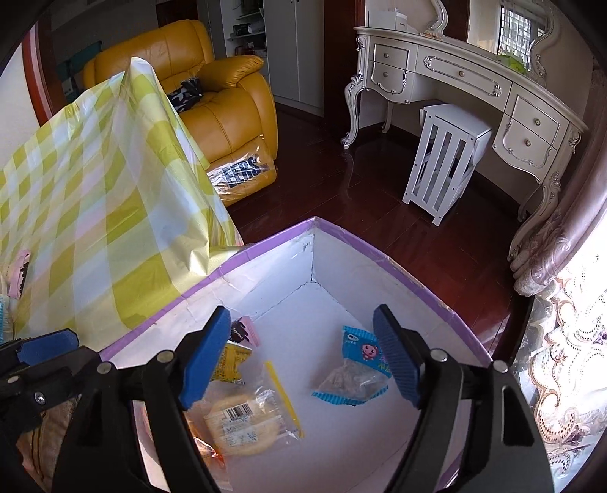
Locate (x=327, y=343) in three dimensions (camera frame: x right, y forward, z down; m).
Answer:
(0.029, 0.251, 0.107)

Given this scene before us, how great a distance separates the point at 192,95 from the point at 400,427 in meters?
1.365

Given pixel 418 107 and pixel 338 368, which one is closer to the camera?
pixel 338 368

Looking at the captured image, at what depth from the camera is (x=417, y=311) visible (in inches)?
7.14

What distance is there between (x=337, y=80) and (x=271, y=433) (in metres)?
1.577

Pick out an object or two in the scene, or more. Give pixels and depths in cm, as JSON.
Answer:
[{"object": "box", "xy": [407, 279], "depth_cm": 17.6}]

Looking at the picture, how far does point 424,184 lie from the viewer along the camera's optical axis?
89.3 centimetres

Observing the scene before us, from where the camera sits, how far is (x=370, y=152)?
1.350 m

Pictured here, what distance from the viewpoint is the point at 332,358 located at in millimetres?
240

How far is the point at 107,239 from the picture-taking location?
17.7 cm

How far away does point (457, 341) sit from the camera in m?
0.152

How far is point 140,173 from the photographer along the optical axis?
0.655 feet

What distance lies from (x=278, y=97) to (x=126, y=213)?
2215 mm

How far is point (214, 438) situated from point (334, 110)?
1.634 meters

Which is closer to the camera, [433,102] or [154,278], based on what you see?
[154,278]

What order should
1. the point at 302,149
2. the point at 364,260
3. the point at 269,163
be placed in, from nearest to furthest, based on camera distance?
the point at 364,260 → the point at 269,163 → the point at 302,149

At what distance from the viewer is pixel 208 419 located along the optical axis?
0.172 m

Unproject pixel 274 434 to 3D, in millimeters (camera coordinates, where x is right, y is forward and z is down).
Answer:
(-26, 161, 167)
